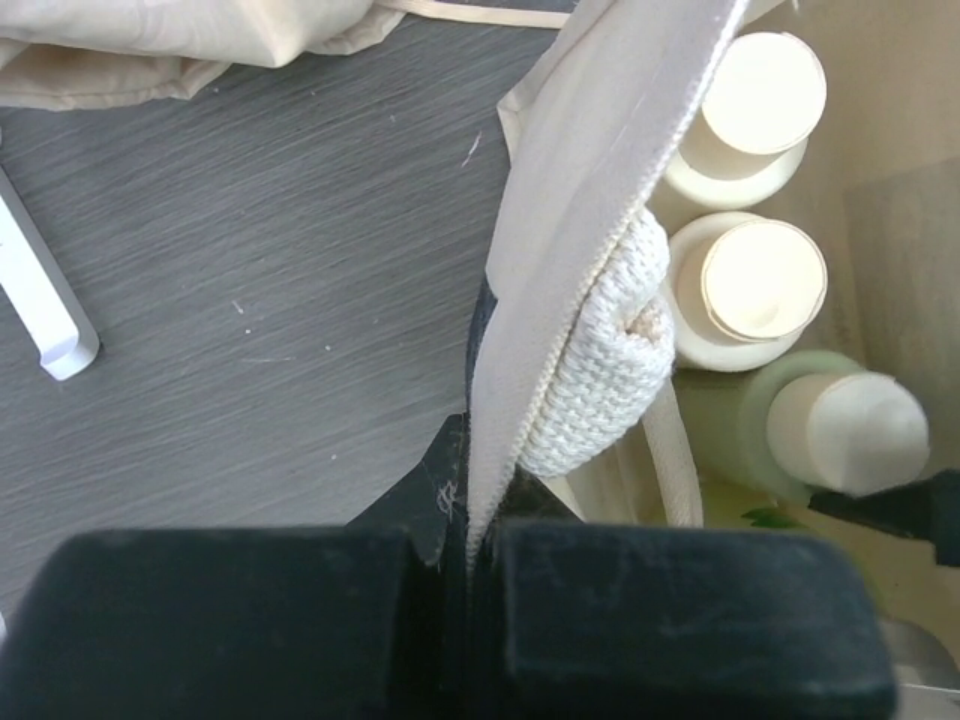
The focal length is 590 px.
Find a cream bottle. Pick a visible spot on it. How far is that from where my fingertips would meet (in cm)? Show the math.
Where the fingertips would meet: at (471, 429), depth ≈ 14.9 cm
Cream bottle: at (744, 288), depth ≈ 22.1 cm
Forward = object depth - fingertip depth = 22.1 - 14.9 = 7.2 cm
Right of the fingertips ≈ 10.3 cm
Down from the fingertips ≈ -4.5 cm
Straight-line distance = sqrt(forward^2 + right^2 + down^2) = sqrt(7.2^2 + 10.3^2 + (-4.5)^2) = 13.3 cm
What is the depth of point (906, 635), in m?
0.202
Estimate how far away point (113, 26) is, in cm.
19.4
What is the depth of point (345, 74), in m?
0.380
